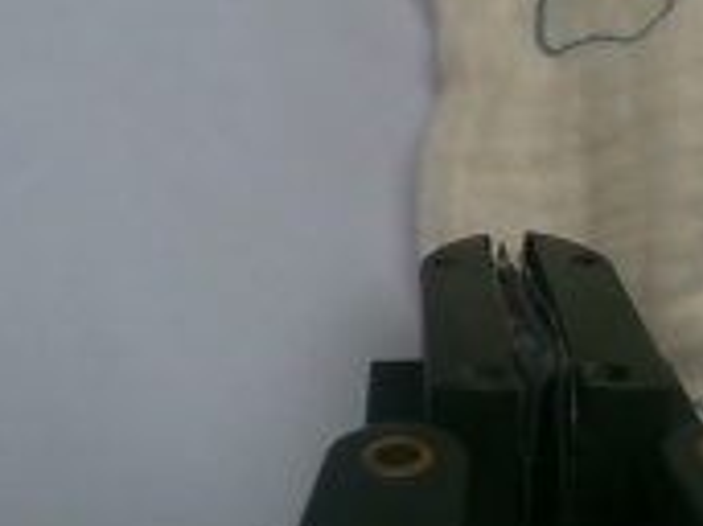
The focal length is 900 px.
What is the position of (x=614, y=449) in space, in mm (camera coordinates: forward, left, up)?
(74, -22, -16)

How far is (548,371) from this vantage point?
81 mm

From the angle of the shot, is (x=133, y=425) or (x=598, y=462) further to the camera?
(x=133, y=425)

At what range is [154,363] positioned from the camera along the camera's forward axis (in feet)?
0.400

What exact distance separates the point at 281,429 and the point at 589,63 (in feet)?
0.205

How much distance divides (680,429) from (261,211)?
0.235ft

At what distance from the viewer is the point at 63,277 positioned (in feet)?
0.420

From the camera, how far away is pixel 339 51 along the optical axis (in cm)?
13.8

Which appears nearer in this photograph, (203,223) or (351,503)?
(351,503)

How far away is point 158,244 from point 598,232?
0.199ft

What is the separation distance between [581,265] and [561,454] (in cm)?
2.6

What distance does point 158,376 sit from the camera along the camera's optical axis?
0.398 ft

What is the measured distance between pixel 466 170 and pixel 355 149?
0.079ft

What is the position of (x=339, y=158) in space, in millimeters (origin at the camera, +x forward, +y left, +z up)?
(131, 1, 15)

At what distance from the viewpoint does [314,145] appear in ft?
0.432

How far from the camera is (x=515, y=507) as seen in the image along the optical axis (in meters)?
0.076

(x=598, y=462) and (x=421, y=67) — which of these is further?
(x=421, y=67)

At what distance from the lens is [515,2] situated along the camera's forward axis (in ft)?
0.400

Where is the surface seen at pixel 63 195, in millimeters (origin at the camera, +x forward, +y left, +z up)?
(133, 41, 10)

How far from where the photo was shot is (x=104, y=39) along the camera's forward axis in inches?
5.63

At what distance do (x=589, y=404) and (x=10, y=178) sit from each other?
96 millimetres
